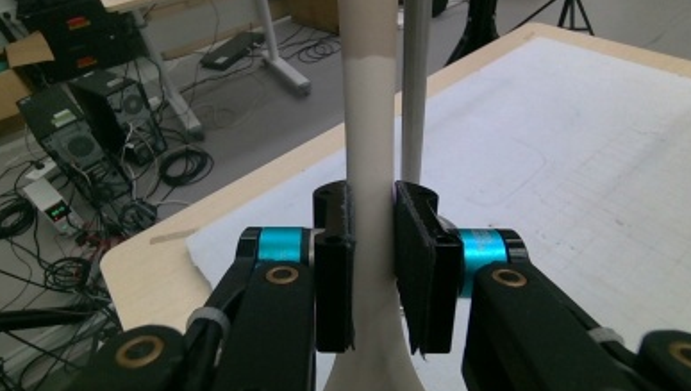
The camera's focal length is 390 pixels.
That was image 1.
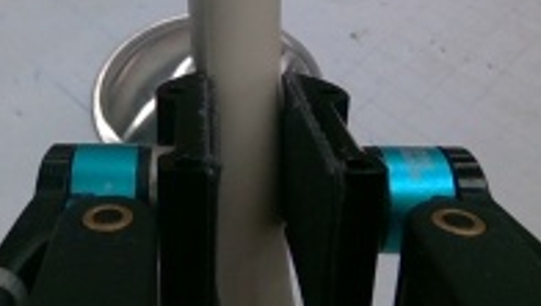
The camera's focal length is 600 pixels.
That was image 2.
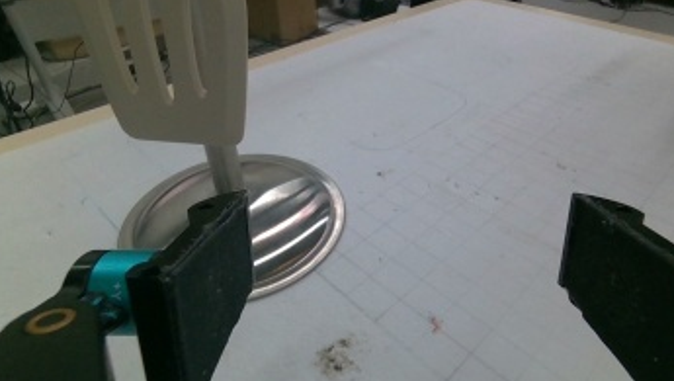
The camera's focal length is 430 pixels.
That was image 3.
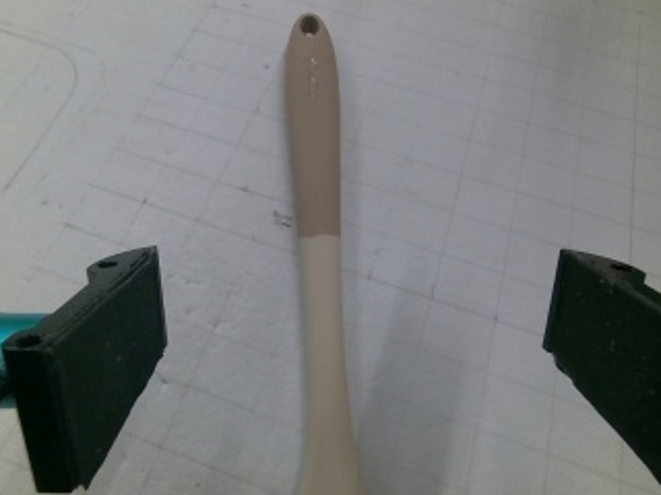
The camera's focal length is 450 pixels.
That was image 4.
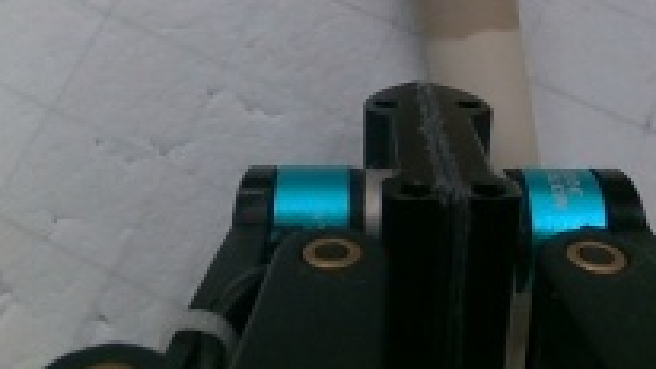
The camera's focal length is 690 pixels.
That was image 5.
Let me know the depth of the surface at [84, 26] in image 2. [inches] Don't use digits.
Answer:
Sixteen inches
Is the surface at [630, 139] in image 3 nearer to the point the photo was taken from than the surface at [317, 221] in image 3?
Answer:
Nope
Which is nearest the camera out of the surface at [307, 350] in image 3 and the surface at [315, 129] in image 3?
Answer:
The surface at [307, 350] in image 3
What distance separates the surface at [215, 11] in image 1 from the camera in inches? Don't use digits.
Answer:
Seventy-two inches
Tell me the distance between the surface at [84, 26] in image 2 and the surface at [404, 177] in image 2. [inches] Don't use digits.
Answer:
Fifteen inches
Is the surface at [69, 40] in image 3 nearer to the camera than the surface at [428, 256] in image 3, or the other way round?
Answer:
The surface at [428, 256] in image 3
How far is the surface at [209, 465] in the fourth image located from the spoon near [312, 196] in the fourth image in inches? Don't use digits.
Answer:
Four inches
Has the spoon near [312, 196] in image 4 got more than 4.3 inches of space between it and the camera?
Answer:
Yep
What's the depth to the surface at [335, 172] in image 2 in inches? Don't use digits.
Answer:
Three inches
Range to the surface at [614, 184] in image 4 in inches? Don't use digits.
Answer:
Eight inches
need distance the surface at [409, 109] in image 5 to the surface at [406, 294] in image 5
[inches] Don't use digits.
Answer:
One inch
